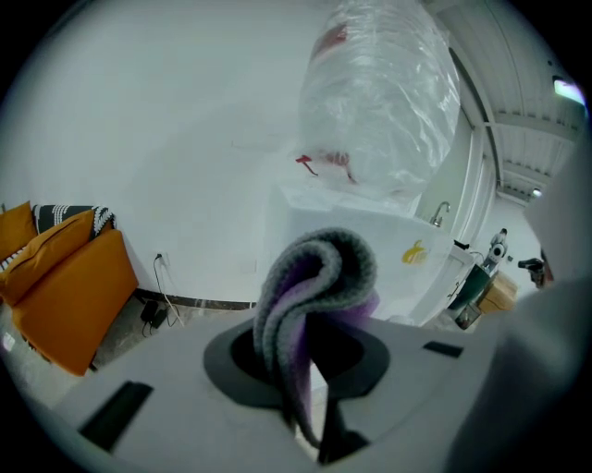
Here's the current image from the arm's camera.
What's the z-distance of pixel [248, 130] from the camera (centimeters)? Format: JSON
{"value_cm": 44.3}
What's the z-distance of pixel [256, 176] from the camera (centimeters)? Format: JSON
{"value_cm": 52.5}
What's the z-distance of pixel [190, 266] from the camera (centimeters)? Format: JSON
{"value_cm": 62.0}
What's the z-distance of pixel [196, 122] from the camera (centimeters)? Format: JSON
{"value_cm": 38.0}
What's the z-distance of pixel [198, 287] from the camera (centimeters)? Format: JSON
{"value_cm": 68.4}
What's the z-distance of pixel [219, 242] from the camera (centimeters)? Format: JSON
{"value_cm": 60.5}
